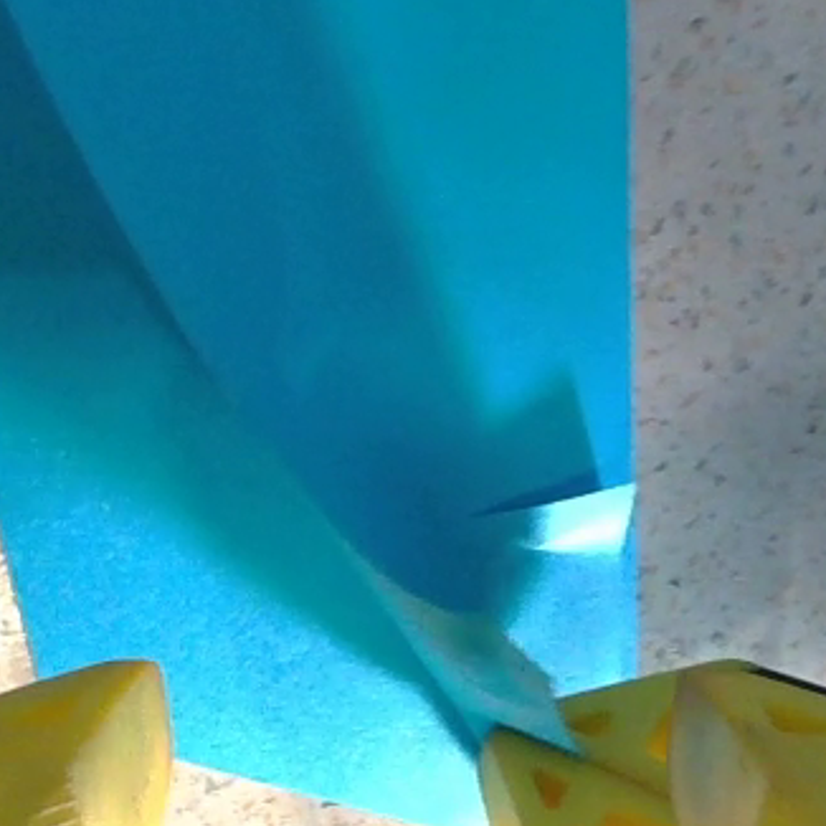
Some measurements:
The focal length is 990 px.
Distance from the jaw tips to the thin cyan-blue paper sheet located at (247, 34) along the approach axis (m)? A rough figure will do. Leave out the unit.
0.05

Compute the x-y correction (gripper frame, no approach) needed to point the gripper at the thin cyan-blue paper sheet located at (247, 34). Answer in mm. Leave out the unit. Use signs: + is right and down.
(-20, -54)

